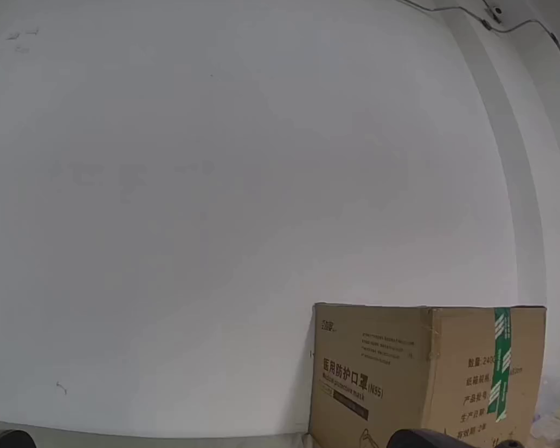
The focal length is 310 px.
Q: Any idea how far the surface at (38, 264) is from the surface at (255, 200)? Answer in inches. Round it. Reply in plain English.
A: The segment joining the surface at (38, 264) and the surface at (255, 200) has a length of 33 in.
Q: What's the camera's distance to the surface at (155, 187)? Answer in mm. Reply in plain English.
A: Seen from the camera, the surface at (155, 187) lies at a depth of 1054 mm.
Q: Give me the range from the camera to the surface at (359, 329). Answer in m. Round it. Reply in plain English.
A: The camera sees the surface at (359, 329) at a depth of 0.82 m.
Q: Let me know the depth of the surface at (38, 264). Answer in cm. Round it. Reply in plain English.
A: The depth of the surface at (38, 264) is 85 cm.
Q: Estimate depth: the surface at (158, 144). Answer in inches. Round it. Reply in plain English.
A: The distance between the lens and the surface at (158, 144) is 43 in.
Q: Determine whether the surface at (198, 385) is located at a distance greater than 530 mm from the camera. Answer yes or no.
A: yes
